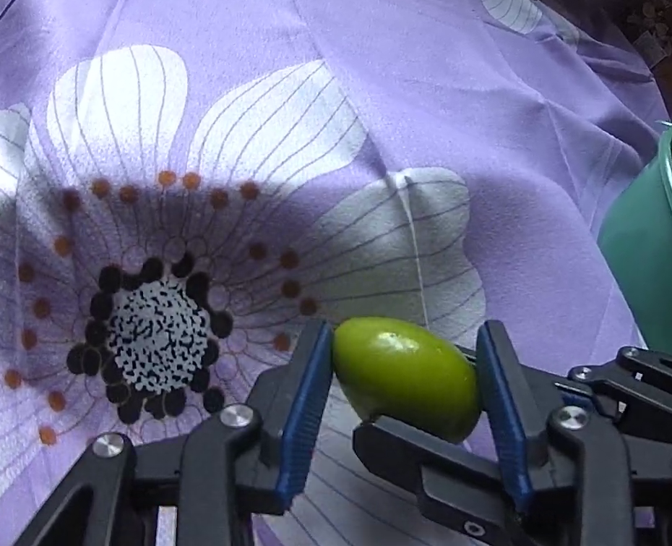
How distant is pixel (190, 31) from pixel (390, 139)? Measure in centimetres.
The real-world distance between pixel (390, 139) and pixel (190, 31) is approximately 11.1 centimetres.
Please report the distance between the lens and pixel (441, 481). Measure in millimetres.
Along the camera's viewing axis, pixel (441, 481) is 90 millimetres out.
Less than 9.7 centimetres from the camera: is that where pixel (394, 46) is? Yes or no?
No
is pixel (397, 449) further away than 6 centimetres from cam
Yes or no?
Yes
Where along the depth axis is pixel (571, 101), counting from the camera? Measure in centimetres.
Pixel (571, 101) appears at a camera distance of 28.3 centimetres.
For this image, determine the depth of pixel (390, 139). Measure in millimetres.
Pixel (390, 139) has a depth from the camera of 165 millimetres.
